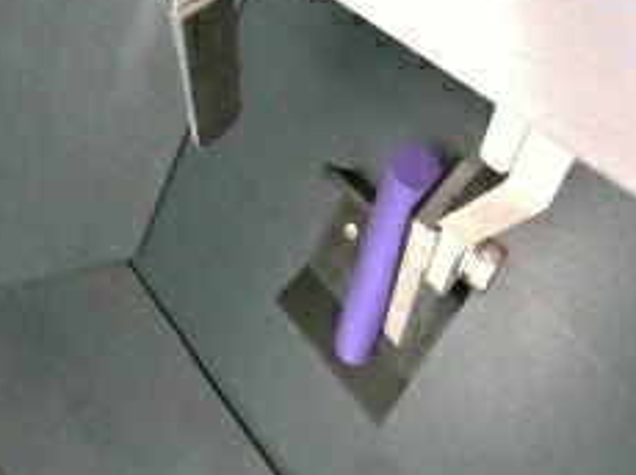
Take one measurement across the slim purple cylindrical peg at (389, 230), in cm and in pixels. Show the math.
Physical size ≈ 15.0 cm
Edge pixels: (341, 359), (421, 148)
Size in pixels = √((421 - 341)² + (359 - 148)²) = 226 px
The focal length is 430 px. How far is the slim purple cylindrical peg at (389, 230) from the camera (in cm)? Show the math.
Distance = focal length × physical size / size in pixels = 430 × 15.0 / 226 = 28.5 cm
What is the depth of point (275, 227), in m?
0.42
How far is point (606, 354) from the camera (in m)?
0.30
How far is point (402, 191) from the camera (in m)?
0.24
